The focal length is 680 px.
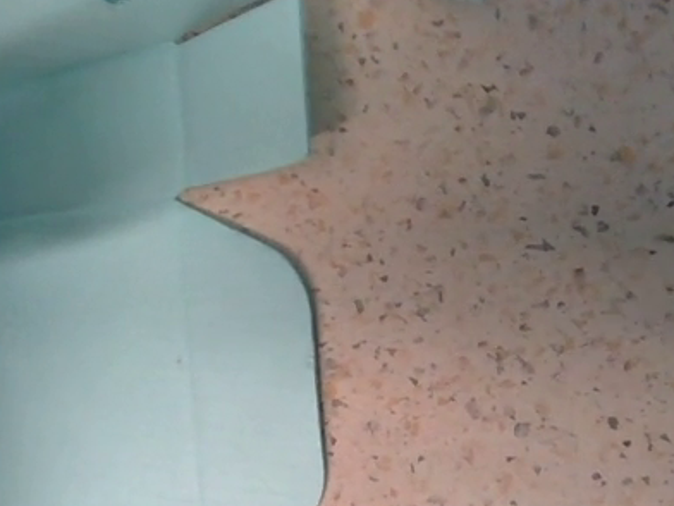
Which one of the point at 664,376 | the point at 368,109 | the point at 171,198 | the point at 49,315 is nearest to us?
the point at 664,376

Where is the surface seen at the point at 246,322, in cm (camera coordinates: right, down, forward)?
(-2.3, 1.8, 16.9)

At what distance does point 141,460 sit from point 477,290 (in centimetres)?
10.7

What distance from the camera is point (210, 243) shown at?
6.80 inches

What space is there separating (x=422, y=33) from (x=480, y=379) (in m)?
0.075

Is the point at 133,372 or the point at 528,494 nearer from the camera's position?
the point at 528,494

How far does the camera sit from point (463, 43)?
0.145 meters

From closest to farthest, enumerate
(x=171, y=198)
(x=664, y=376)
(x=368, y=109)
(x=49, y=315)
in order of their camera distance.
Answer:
(x=664, y=376), (x=368, y=109), (x=171, y=198), (x=49, y=315)

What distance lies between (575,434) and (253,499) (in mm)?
82

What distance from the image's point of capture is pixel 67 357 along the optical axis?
0.643 feet

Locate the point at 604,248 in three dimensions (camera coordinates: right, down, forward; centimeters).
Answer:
(5.2, -0.1, 13.3)

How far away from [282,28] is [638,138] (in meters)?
0.082

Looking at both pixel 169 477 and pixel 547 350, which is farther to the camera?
pixel 169 477

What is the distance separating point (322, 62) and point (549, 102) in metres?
0.052

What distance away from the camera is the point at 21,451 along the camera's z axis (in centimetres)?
20.6

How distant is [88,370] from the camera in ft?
0.631

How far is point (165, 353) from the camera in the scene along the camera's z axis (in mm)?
180

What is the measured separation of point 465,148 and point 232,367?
7.8 centimetres

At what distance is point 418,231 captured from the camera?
14.9cm

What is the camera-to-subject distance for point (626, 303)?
0.132 metres

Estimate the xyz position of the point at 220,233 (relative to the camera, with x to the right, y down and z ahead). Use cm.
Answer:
(-3.0, -0.5, 17.1)

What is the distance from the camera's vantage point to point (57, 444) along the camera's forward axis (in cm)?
19.9
